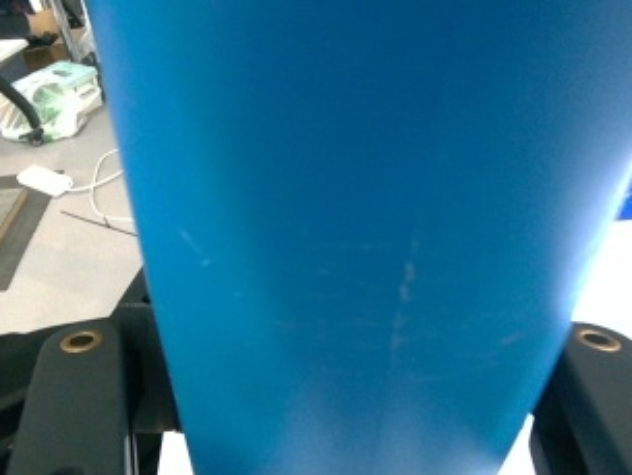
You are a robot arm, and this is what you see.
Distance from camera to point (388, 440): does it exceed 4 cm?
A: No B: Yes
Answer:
B
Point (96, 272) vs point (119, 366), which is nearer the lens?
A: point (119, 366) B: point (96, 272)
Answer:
A
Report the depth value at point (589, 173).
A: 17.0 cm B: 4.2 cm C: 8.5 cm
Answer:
B
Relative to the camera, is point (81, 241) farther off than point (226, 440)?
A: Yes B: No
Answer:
A
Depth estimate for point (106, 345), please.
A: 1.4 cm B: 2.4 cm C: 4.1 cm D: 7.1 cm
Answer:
D
